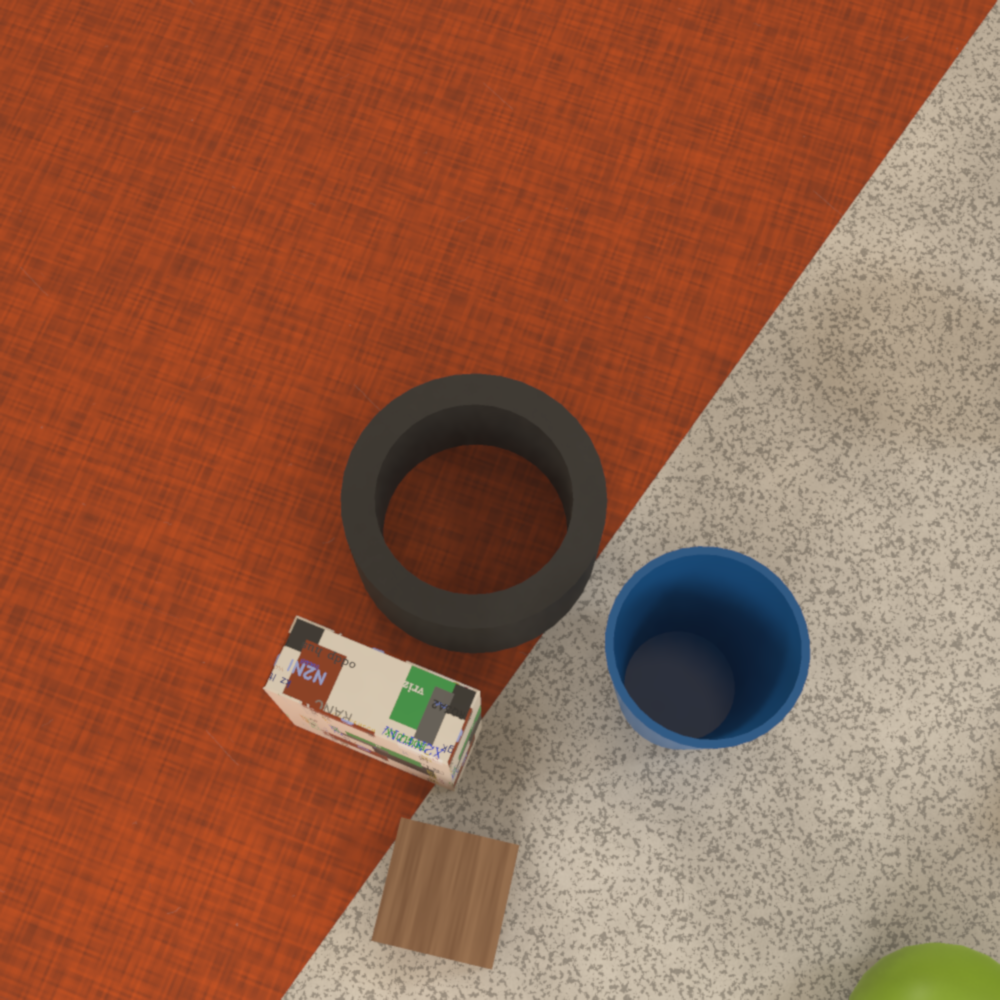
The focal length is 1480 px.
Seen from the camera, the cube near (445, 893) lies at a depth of 0.53 m.
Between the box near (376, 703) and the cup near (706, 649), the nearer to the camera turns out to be the box.
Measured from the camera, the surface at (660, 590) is 0.55 m away.
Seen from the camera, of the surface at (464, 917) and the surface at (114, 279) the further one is the surface at (114, 279).
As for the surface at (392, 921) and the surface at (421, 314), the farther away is the surface at (421, 314).
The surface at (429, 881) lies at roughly 0.53 m from the camera.
